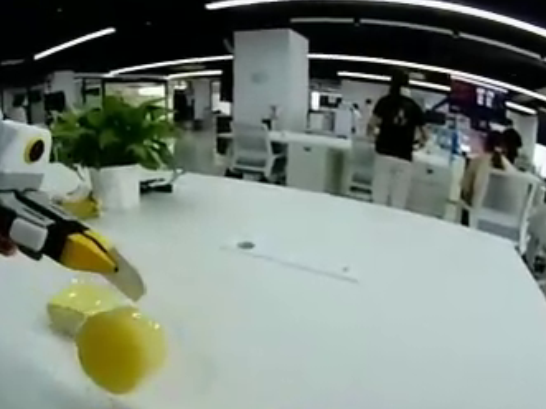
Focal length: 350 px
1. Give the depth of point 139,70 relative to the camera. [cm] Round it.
526cm.
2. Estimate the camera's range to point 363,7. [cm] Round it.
448cm.
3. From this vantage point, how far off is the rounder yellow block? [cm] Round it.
24cm.
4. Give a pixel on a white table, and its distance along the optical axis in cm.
413,340, 44cm
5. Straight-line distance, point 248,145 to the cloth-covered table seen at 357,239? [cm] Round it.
I can't tell, because I don't see any cloth-covered table.
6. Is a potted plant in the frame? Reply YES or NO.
YES.
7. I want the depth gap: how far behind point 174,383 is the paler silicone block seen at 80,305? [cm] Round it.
5cm.
